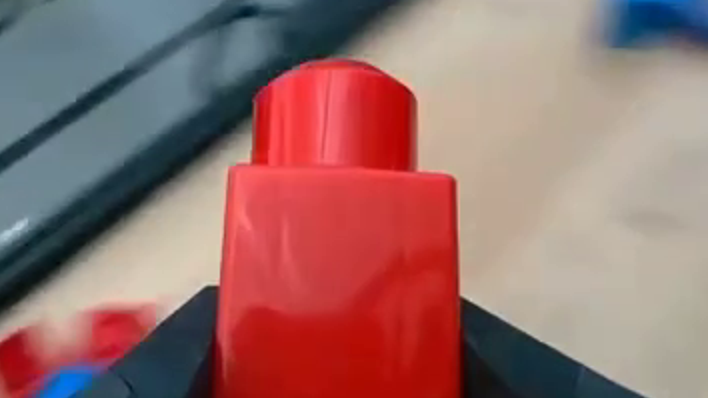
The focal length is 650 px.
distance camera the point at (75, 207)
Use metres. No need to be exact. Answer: 0.32 metres
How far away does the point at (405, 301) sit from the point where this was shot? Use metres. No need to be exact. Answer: 0.08 metres
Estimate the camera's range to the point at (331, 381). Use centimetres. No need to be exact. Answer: 8 centimetres
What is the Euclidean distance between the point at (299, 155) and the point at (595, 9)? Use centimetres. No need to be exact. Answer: 39 centimetres
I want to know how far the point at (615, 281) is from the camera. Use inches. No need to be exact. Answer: 12 inches
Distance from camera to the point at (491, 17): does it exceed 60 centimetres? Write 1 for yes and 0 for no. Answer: 0
